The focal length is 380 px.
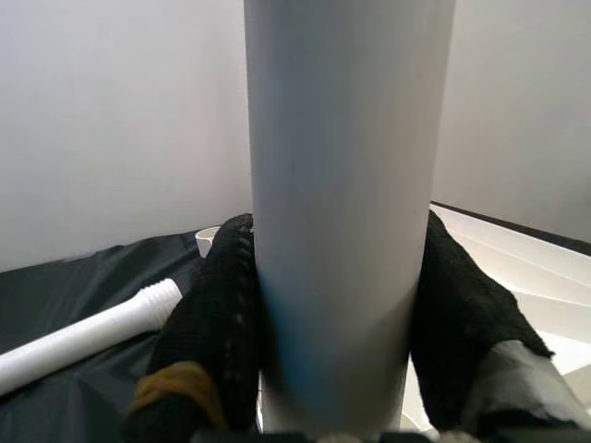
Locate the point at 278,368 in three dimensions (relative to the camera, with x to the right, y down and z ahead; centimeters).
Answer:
(-0.3, 3.0, 7.3)

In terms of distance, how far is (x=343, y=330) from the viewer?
64mm

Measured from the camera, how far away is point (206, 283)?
0.064 metres

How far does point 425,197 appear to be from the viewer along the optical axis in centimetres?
6.3

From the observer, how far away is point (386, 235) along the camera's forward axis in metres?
0.060

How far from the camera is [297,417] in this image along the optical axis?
7.4cm

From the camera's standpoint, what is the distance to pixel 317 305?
6.3 cm

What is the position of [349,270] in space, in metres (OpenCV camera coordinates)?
(0.009, 0.009, 0.060)

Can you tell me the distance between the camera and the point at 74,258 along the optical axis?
65.9 cm

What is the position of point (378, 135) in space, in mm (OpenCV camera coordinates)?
(13, -12, 56)

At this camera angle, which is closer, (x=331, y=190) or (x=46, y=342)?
(x=331, y=190)

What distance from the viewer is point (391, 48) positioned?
5.3cm

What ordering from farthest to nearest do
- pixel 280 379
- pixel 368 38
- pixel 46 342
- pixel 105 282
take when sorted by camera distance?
pixel 105 282
pixel 46 342
pixel 280 379
pixel 368 38

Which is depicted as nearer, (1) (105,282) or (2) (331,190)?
(2) (331,190)

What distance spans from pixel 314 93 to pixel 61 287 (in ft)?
1.908

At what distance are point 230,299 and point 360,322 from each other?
2.2cm

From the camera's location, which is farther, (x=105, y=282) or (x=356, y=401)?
(x=105, y=282)

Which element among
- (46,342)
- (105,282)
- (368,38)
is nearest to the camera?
(368,38)

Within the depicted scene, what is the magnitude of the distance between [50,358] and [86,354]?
2.9cm

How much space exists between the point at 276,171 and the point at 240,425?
0.042 metres

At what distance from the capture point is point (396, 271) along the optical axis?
0.063 metres
